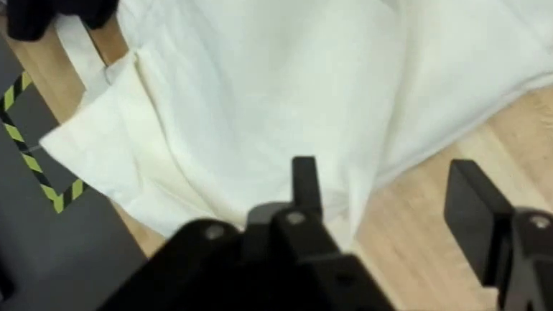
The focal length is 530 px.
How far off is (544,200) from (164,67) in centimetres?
27.5

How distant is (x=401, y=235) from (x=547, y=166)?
0.114 meters

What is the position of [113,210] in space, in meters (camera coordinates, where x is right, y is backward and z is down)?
(-0.564, -1.849, 0.190)

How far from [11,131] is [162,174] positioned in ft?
5.927

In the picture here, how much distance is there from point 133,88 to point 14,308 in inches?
85.80

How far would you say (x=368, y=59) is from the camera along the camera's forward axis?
314 mm

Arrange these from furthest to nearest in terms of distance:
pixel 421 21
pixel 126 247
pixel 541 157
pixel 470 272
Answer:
1. pixel 126 247
2. pixel 470 272
3. pixel 541 157
4. pixel 421 21

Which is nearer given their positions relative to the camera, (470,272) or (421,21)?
(421,21)

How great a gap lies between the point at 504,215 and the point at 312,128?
0.212 meters

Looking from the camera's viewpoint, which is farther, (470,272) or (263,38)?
(470,272)

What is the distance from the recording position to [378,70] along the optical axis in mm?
312

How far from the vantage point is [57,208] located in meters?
1.964

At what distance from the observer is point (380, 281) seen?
0.414 metres

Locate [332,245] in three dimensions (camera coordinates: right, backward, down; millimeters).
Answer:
(12, -116, 20)

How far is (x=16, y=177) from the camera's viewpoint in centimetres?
201.6

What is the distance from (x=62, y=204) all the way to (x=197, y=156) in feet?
5.696

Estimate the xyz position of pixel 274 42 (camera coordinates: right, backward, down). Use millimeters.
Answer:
(-1, -335, -73)

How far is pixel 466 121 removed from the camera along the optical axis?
322 mm

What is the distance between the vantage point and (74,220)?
6.380 feet

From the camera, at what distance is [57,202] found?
1958mm

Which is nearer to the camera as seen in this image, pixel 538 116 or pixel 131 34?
pixel 538 116

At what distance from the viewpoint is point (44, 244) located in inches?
80.54

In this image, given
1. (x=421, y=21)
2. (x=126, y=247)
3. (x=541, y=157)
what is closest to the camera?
(x=421, y=21)
